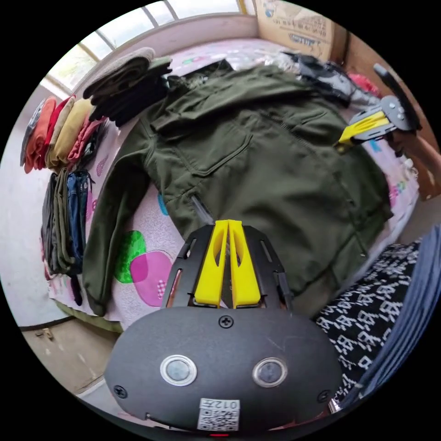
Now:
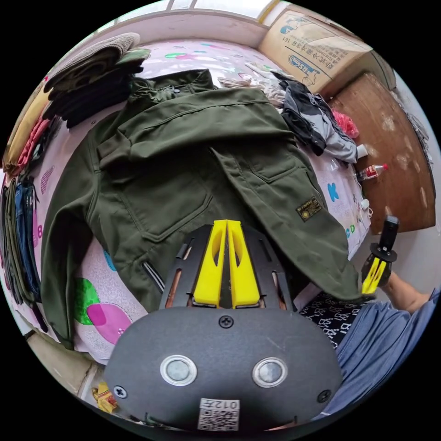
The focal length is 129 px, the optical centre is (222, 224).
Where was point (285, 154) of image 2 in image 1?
[311, 105]
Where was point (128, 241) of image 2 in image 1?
[179, 179]
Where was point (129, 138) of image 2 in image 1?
[177, 112]
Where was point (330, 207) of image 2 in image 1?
[374, 157]
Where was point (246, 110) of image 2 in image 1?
[268, 79]
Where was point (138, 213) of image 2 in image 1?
[189, 159]
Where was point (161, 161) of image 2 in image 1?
[205, 121]
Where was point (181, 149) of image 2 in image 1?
[220, 110]
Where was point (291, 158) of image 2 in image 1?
[319, 108]
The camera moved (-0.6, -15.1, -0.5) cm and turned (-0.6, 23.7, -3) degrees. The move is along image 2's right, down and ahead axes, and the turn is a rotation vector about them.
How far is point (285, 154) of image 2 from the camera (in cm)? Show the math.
Match in image 1: (311, 105)
Lens distortion: too large to triangulate
Depth ≈ 34.5 cm
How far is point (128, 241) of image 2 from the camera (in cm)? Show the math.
Match in image 1: (179, 179)
Lens distortion: too large to triangulate
Depth ≈ 22.1 cm
